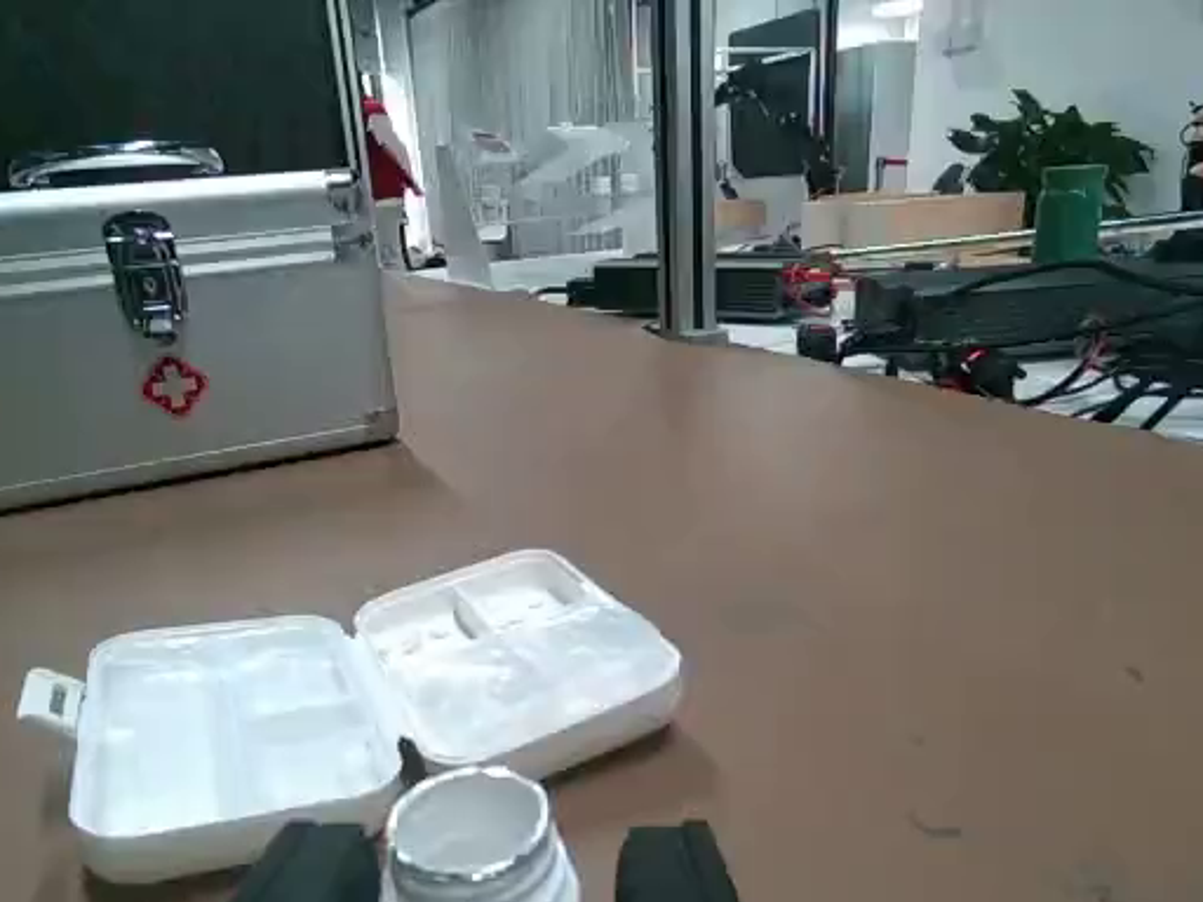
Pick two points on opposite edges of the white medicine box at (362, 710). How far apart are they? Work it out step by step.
True size ~ 15.3 cm
Edges: (75, 771), (672, 646)
Size in pixels = sqrt((672 - 75)**2 + (771 - 646)**2) = 610 px
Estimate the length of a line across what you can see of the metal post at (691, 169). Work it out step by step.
True size ~ 4.8 cm
Edges: (656, 171), (713, 169)
Size in pixels = sqrt((713 - 656)**2 + (171 - 169)**2) = 57 px
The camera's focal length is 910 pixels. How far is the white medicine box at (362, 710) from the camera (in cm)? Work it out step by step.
Depth = focal length * true size / size in pixels = 910 * 15.3 / 610 = 22.8 cm
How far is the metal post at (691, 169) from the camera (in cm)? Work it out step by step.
Depth = focal length * true size / size in pixels = 910 * 4.8 / 57 = 76.6 cm
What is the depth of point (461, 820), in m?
0.151
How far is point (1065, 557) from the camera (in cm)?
34.4
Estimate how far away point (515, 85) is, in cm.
477.3
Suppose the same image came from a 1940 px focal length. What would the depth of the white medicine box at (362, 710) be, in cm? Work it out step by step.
Depth = focal length * true size / size in pixels = 1940 * 15.3 / 610 = 48.7 cm
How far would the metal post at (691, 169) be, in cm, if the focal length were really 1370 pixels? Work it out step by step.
Depth = focal length * true size / size in pixels = 1370 * 4.8 / 57 = 115.4 cm
